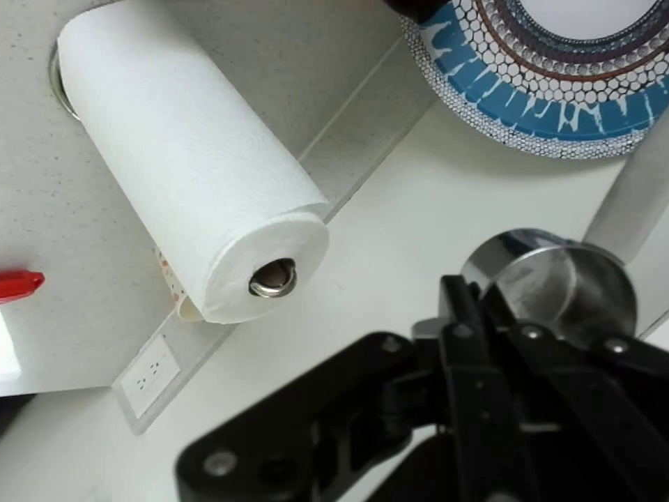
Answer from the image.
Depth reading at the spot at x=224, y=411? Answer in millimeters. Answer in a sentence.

The distance between the lens and the spot at x=224, y=411 is 799 millimeters.

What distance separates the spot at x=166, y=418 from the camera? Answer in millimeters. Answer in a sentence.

The camera's distance to the spot at x=166, y=418 comes out to 853 millimeters.

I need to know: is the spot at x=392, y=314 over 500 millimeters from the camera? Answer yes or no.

Yes.

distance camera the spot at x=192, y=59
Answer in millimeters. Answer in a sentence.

Relative to the camera, the spot at x=192, y=59 sits at a depth of 452 millimeters.

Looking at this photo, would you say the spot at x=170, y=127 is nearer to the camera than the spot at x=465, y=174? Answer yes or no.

Yes.

